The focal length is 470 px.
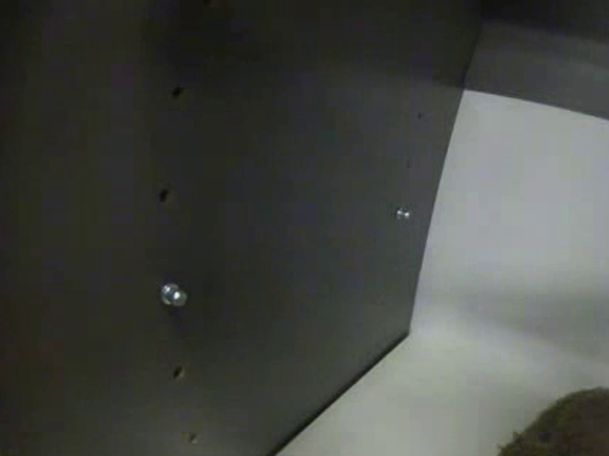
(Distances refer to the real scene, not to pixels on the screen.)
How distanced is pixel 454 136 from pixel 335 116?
13.1cm

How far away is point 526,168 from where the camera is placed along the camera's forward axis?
0.836 feet

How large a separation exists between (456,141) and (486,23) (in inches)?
3.68

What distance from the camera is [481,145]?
270 millimetres

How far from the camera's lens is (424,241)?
11.76 inches

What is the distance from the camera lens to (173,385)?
0.14 m

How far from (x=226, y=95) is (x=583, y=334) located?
0.26m

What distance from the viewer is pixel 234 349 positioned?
0.542 ft

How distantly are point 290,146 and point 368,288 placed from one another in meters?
0.12

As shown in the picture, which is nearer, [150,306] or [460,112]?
[150,306]

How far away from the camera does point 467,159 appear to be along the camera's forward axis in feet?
0.91

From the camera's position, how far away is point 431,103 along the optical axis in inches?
9.64

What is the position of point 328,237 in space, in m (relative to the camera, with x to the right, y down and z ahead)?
(0.011, 0.005, 0.204)

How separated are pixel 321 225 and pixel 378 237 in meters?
0.06

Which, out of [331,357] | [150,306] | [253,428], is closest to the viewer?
[150,306]

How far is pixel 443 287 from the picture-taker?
30.0cm

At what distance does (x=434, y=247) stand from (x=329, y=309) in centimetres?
11.3

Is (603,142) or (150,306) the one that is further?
(603,142)

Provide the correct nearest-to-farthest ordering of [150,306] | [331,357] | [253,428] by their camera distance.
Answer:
[150,306] < [253,428] < [331,357]

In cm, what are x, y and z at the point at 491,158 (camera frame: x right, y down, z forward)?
(11.1, -5.2, 26.7)

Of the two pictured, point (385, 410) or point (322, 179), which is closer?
point (322, 179)

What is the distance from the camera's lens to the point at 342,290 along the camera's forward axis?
8.96 inches

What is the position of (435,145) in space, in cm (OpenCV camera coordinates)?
(7.5, -5.8, 26.9)
